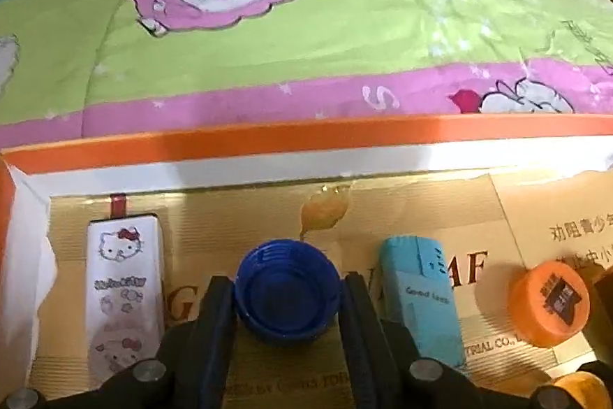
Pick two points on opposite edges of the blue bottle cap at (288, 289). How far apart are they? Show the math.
Physical span ≈ 3.1 cm
Opposite edges: (288, 239), (288, 346)
Apparent span = 346 - 239 = 107 px
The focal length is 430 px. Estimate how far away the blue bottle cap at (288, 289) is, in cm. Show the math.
Distance = focal length * physical span / apparent span = 430 * 3.1 / 107 = 12.5 cm
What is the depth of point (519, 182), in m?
0.164
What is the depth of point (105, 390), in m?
0.070
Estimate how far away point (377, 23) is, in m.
0.222
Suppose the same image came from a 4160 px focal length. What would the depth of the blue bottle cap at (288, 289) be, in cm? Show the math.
Distance = focal length * physical span / apparent span = 4160 * 3.1 / 107 = 120.5 cm
